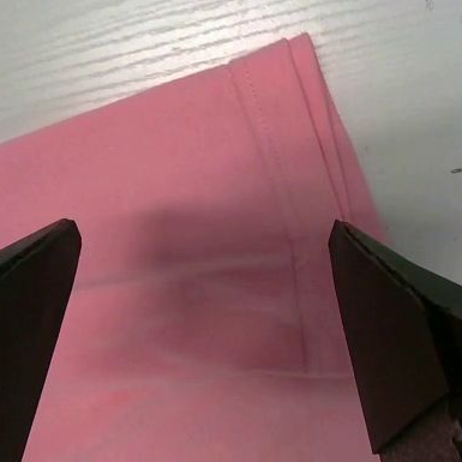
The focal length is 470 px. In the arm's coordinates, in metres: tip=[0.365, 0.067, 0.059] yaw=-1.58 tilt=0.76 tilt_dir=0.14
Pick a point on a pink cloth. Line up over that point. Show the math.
Pink cloth: pixel (205, 185)
Going straight down, the gripper lands at: (225, 206)
Offset right in the image: about -0.008 m
Offset up in the image: about 0.009 m
Image right, in the arm's axes = (cos(yaw), sin(yaw)) = (cos(-1.58), sin(-1.58)) = (-0.009, -1.000)
Image up, in the arm's axes = (-sin(yaw), cos(yaw)) = (1.000, -0.009)
Move = offset right * image right + offset up * image up = -0.008 * (-0.009, -1.000) + 0.009 * (1.000, -0.009) = (0.009, 0.008) m
Goal = tip + move = (0.365, 0.067) + (0.009, 0.008) = (0.374, 0.075) m
Length of the move = sqrt(0.009^2 + 0.008^2) = 0.012 m
Lined up before moving (within 0.02 m)? 0.012 < 0.02, so yes
